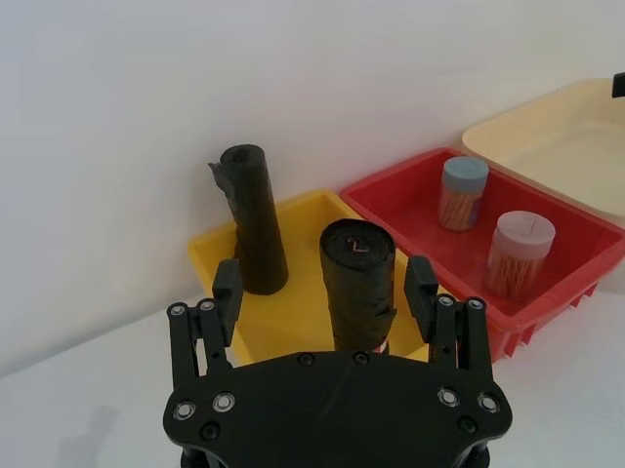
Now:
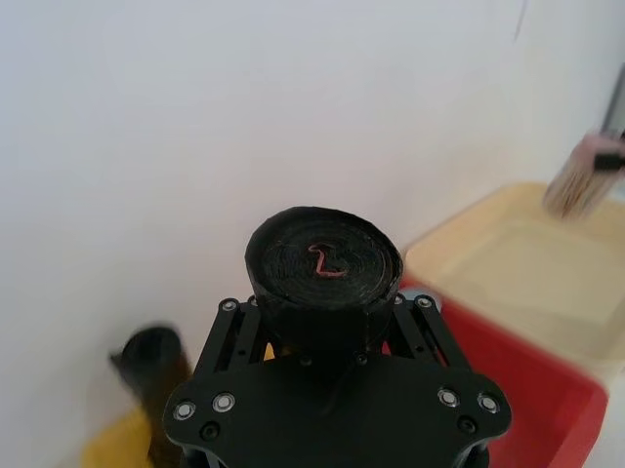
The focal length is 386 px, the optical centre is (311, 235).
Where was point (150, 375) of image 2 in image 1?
[242, 173]
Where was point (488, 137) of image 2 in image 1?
[568, 21]
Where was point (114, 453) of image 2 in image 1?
[209, 250]
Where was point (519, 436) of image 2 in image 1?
[545, 281]
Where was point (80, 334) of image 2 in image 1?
[190, 141]
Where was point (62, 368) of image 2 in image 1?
[177, 166]
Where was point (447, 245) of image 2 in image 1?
[507, 135]
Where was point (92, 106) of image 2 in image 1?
out of view
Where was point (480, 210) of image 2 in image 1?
[548, 103]
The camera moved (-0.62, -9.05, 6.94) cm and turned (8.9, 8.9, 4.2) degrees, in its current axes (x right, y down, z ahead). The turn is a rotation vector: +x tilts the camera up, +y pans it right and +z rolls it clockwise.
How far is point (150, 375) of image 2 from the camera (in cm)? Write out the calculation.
Same point in image 1: (242, 173)
Lens distortion: small
With the camera's turn undone = (242, 173) rotated by (-8.9, -8.9, -4.2) degrees = (177, 240)
Parallax in y = 240 - 375 = -135 px
Pixels from centre = 240 - 235 = 5 px
Depth = (focal length · move down - pixels from centre · move ahead) / parallax = (386 · (-9.05) - 5 · 6.94) / (-135) = (-3493.3 - 34.7) / (-135) = -3528 / (-135) = 26.1 cm
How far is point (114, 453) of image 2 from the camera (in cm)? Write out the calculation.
Same point in image 1: (209, 250)
Lens distortion: small
With the camera's turn undone = (209, 250) rotated by (-8.9, -8.9, -4.2) degrees = (142, 324)
Parallax in y = 324 - 453 = -129 px
Pixels from centre = 324 - 235 = 89 px
Depth = (focal length · move down - pixels from centre · move ahead) / parallax = (386 · (-9.05) - 89 · 6.94) / (-129) = (-3493.3 - 617.66) / (-129) = -4110.96 / (-129) = 31.9 cm
